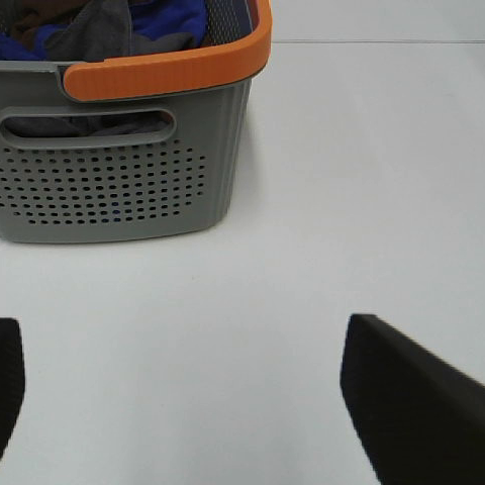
In the gripper's forward direction, the gap from the tips to the grey basket located at (x=114, y=193) measures 285 mm.
For a straight-on approach to the towel located at (x=98, y=34), shift the end effector 70 mm to the left and 69 mm up.
With respect to the gripper tips, the lateral displacement of the grey basket located at (x=114, y=193) is 51 mm to the left.
In camera coordinates, the towel located at (x=98, y=34) has a depth of 450 mm.
